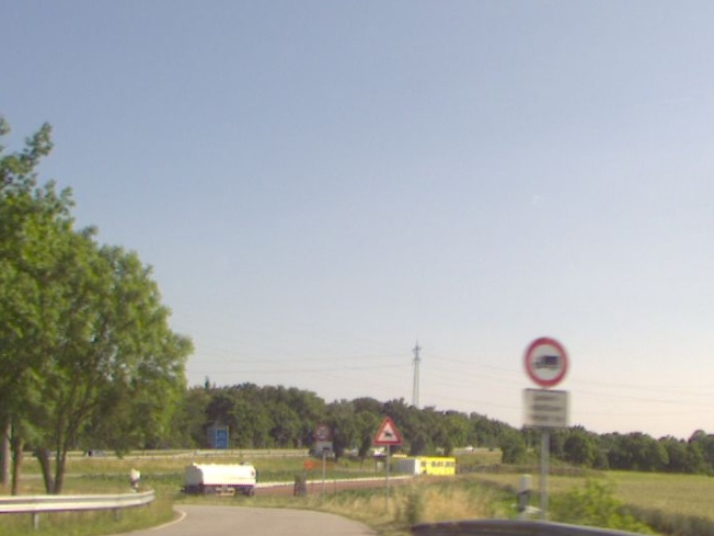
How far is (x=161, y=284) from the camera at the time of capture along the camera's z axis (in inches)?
1477

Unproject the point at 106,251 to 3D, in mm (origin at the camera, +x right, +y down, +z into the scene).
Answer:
(-8574, -493, 37227)

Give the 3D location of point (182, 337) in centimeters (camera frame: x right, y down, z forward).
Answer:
(-606, 232, 3724)

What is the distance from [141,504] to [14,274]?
27.6ft

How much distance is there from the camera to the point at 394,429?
29.9 metres

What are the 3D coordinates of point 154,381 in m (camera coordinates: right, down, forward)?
(-6.66, 3.60, 35.27)

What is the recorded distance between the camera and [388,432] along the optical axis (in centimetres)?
2987

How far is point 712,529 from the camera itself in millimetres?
53414

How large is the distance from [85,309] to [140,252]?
381 cm

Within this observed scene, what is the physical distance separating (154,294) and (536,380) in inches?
1016

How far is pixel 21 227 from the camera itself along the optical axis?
21235mm

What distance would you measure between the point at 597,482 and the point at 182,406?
1690cm

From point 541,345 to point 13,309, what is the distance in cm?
1271

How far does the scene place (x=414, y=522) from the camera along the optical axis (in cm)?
2194

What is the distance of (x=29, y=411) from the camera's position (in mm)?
32263

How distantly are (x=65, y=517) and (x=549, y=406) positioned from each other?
1174 centimetres

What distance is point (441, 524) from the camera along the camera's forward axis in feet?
59.5

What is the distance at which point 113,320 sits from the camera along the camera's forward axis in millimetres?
33880
